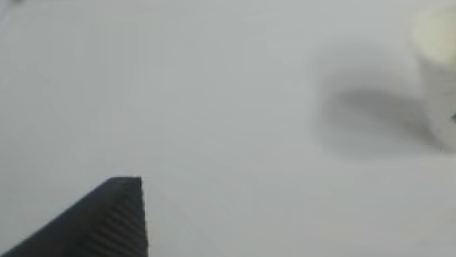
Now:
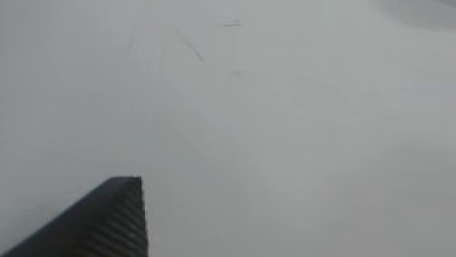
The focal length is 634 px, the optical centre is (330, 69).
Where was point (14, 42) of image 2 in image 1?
out of view
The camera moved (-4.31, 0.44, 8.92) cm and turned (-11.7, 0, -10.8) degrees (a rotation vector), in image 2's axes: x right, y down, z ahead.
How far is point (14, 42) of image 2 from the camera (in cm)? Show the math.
Match in image 1: out of view, so can't triangulate
Estimated depth: about 45.8 cm
